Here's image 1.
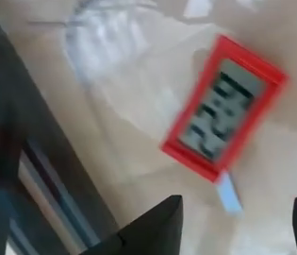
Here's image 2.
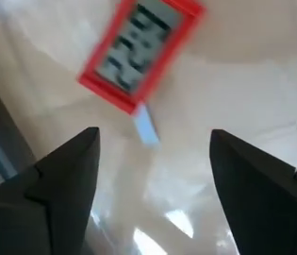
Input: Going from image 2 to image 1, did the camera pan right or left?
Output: Left
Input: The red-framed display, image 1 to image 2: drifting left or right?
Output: Left
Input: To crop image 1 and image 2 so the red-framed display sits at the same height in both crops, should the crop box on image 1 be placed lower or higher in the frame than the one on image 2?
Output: Lower
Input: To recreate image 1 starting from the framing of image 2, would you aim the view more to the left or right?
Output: Left
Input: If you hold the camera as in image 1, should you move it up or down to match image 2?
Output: Down
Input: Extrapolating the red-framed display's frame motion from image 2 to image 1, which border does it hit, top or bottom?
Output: Bottom
